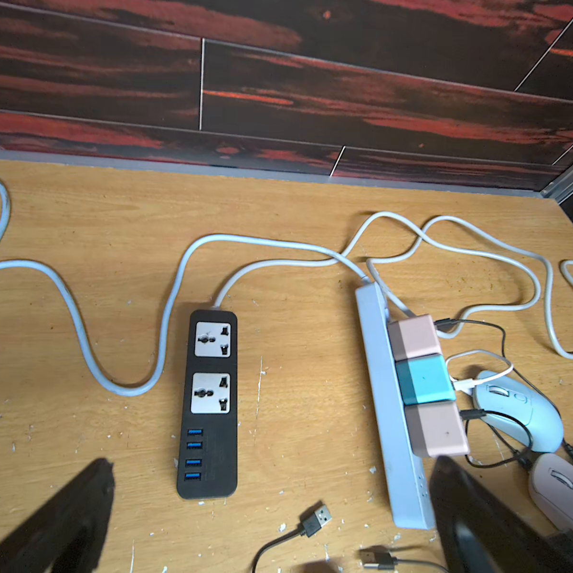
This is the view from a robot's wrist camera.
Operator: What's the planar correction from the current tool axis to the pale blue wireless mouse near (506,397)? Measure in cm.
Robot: right by 26.7 cm and down by 17.1 cm
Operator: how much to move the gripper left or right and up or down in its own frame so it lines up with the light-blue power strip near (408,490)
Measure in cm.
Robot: right by 12.1 cm and down by 17.7 cm
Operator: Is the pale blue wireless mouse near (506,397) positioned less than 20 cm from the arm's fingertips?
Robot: nope
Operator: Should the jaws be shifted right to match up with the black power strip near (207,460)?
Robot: nope
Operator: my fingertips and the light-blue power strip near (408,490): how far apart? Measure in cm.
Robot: 24.0 cm
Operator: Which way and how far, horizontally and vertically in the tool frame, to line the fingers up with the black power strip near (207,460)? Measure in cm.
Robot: left by 4.7 cm and down by 14.8 cm
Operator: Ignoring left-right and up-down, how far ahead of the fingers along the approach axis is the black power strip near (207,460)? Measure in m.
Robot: 0.114 m
